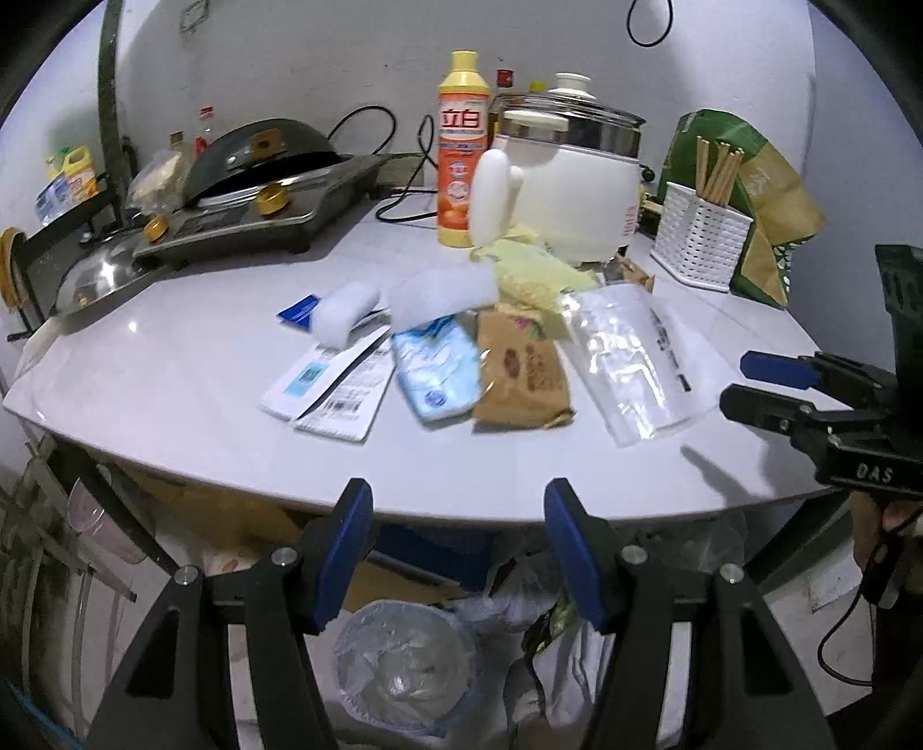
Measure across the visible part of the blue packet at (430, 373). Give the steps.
Real size ~ 5.1 cm
Opposite edges: (398, 385), (480, 356)
Size in pixels = sqrt((480 - 398)**2 + (385 - 356)**2) = 87 px
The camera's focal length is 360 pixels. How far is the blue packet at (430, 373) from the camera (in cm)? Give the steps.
Distance from the camera = focal length * real size / size in pixels = 360 * 5.1 / 87 = 21.1 cm
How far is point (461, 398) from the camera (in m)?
0.195
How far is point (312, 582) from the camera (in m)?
0.068
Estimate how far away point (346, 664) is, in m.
0.436
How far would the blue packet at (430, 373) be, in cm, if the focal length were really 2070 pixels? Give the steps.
Distance from the camera = focal length * real size / size in pixels = 2070 * 5.1 / 87 = 121.3 cm
